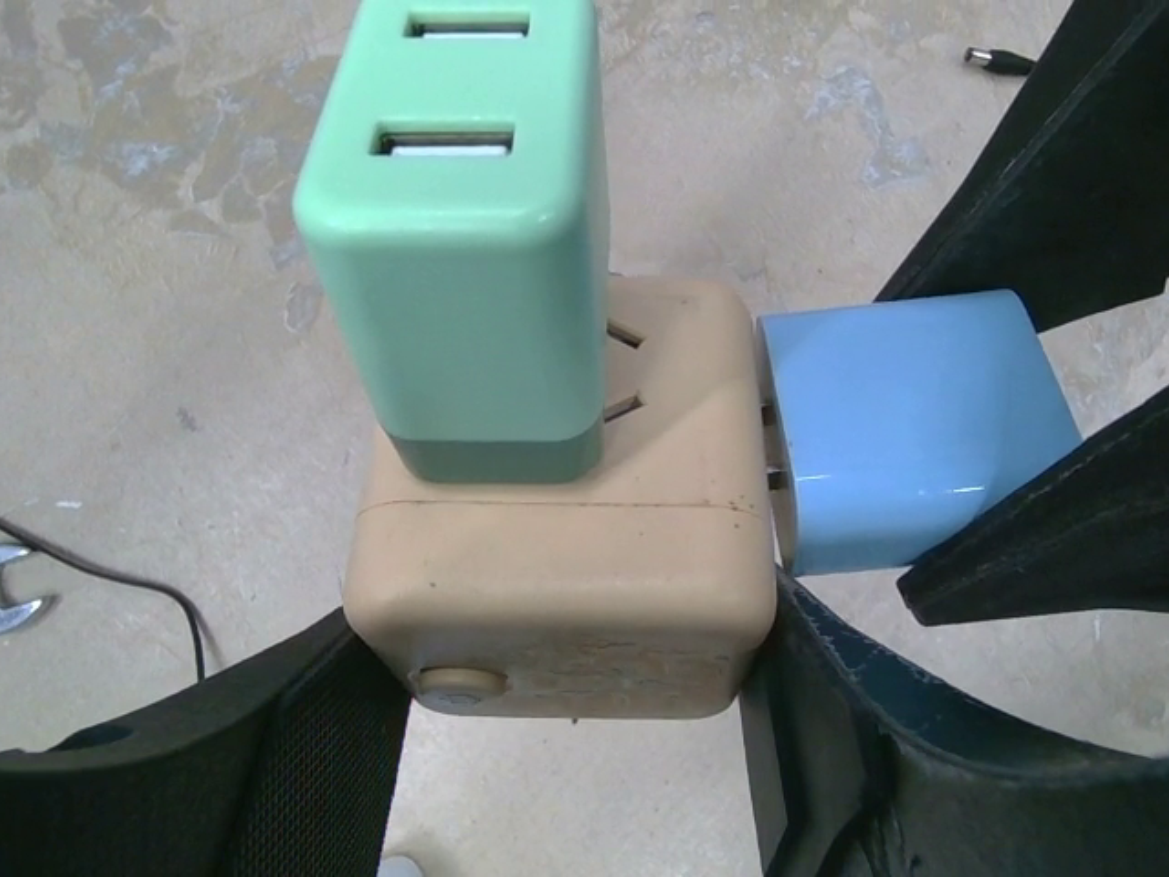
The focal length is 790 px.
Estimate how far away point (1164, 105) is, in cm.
10.5
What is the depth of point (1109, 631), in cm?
30.7
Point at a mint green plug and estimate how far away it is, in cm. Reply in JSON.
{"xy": [450, 205], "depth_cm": 6.6}
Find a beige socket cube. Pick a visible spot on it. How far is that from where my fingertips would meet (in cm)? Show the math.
Where the fingertips would meet: at (589, 574), depth ≈ 14.8 cm
Beige socket cube: at (568, 602), depth ≈ 9.5 cm
Forward = object depth − fingertip depth = 9.5 − 14.8 = -5.3 cm
Right of the fingertips ≈ 0.0 cm
Down from the fingertips ≈ -0.5 cm
Straight-line distance = √(forward² + right² + down²) = √((-5.3)² + 0.0² + (-0.5)²) = 5.3 cm
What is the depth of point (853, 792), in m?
0.084
